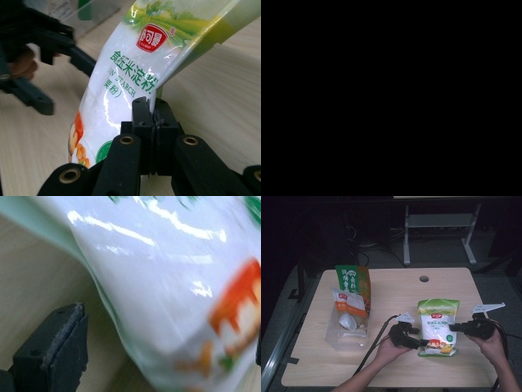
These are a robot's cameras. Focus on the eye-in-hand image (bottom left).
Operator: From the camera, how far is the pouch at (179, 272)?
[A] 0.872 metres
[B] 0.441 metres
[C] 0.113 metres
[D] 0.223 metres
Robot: C
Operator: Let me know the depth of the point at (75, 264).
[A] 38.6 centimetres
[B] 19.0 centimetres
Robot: B
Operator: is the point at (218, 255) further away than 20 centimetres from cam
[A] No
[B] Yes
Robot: A
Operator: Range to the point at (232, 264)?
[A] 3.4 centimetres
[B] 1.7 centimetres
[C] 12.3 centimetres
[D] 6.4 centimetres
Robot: C
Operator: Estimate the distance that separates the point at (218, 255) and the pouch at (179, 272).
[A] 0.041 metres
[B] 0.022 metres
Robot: B
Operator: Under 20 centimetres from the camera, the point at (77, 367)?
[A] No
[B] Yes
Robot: B
